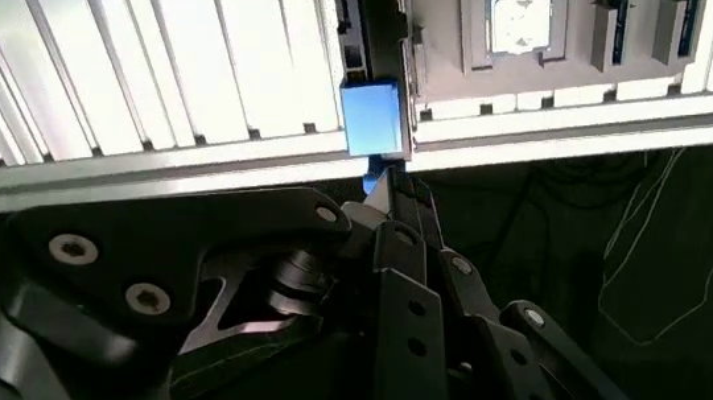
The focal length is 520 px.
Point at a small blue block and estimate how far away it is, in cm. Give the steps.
Position in the image: (370, 106)
Endpoints: (368, 85), (377, 153)
Span in pixels = sqrt((377 - 368)**2 + (153 - 85)**2) = 69 px
Real span ~ 2.5 cm
Depth = focal length * real span / span in pixels = 520 * 2.5 / 69 = 18.8 cm
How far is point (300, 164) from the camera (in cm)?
37.8
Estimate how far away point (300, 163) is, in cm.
37.8
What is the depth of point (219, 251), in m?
0.09
